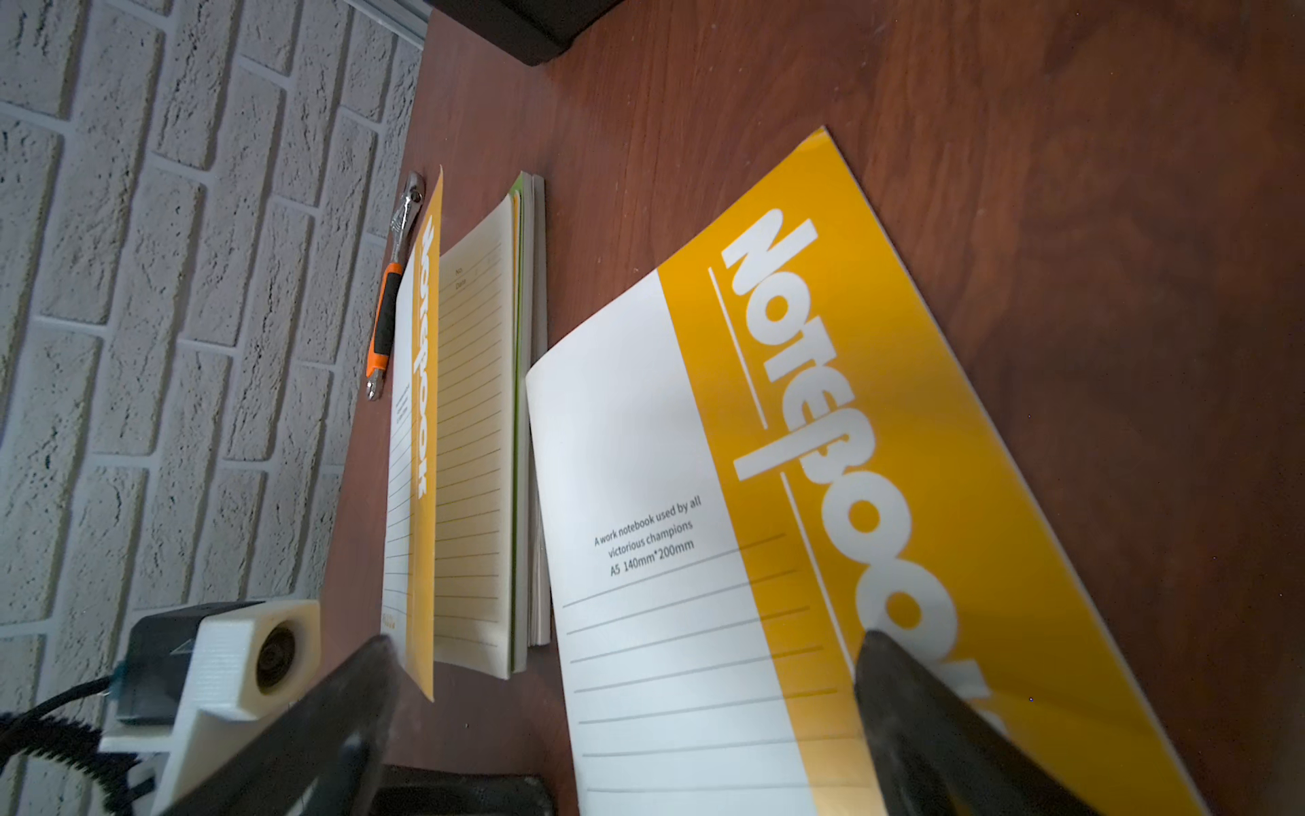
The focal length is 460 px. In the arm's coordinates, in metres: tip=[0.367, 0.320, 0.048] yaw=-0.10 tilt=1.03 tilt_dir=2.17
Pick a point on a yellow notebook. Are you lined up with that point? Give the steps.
Yellow notebook: pixel (786, 497)
Spot straight below the gripper: (740, 633)
Error right in the picture ≈ 0.016 m
Error up in the picture ≈ 0.032 m
Picture right, in the arm's axes = (cos(yaw), sin(yaw)) = (cos(-0.10), sin(-0.10)) = (0.995, -0.100)
Picture up, in the arm's axes = (-sin(yaw), cos(yaw)) = (0.100, 0.995)
Move = error right × picture right + error up × picture up = 0.016 × (0.995, -0.100) + 0.032 × (0.100, 0.995) = (0.019, 0.030) m
Target = tip + move = (0.367, 0.320) + (0.019, 0.030) = (0.386, 0.350) m
Length of the move = √(0.019² + 0.030²) = 0.036 m
Lined up (within 0.02 m)? 0.036 ≥ 0.02, so no
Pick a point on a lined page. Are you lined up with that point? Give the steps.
Lined page: pixel (478, 301)
Spot straight below the gripper: (740, 633)
Error right in the picture ≈ -0.132 m
Error up in the picture ≈ 0.127 m
Picture right, in the arm's axes = (cos(yaw), sin(yaw)) = (cos(-0.10), sin(-0.10)) = (0.995, -0.100)
Picture up, in the arm's axes = (-sin(yaw), cos(yaw)) = (0.100, 0.995)
Move = error right × picture right + error up × picture up = -0.132 × (0.995, -0.100) + 0.127 × (0.100, 0.995) = (-0.119, 0.140) m
Target = tip + move = (0.367, 0.320) + (-0.119, 0.140) = (0.248, 0.460) m
Length of the move = √((-0.119)² + 0.140²) = 0.184 m
Lined up (within 0.02 m)? 0.184 ≥ 0.02, so no
